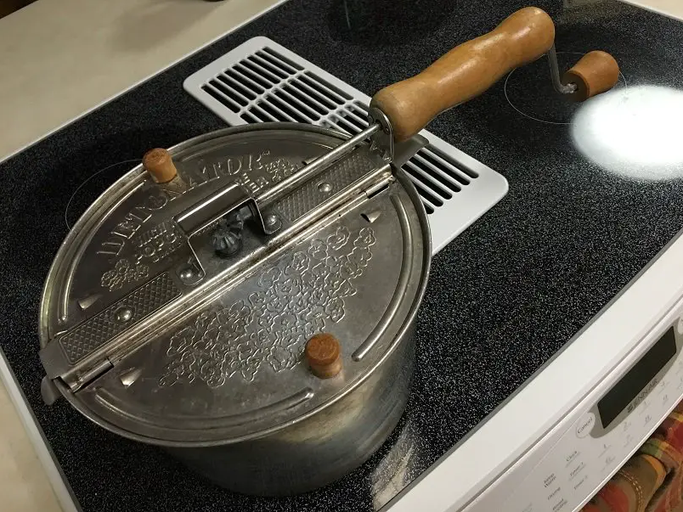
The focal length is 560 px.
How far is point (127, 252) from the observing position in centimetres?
44

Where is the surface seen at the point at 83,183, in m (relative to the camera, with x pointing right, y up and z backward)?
(-0.32, 0.09, -0.69)

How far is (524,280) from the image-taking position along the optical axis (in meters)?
0.53

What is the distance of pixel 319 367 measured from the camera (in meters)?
0.35

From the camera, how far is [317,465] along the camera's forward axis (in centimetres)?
44

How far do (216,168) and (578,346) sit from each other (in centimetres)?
35

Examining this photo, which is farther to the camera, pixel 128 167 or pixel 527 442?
pixel 128 167

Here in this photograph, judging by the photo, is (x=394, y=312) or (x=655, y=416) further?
(x=655, y=416)

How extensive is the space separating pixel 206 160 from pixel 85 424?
27cm

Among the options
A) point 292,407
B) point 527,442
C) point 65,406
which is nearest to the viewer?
point 292,407

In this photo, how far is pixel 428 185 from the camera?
1.96 feet

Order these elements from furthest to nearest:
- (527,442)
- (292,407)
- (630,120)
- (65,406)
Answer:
(630,120), (65,406), (527,442), (292,407)

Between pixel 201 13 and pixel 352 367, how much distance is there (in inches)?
28.5

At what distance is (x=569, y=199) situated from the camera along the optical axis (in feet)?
1.88

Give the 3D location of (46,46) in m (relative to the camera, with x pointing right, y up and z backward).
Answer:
(-0.46, 0.33, -0.88)

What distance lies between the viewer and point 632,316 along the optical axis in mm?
490

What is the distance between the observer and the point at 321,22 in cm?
83

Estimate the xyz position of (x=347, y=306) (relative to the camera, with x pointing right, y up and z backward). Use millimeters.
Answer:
(5, -37, -402)

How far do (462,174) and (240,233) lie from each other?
0.28 meters

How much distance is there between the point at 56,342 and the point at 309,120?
400mm

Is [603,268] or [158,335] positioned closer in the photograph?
[158,335]

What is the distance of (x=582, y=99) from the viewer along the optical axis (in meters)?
0.63

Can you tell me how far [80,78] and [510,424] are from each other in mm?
755
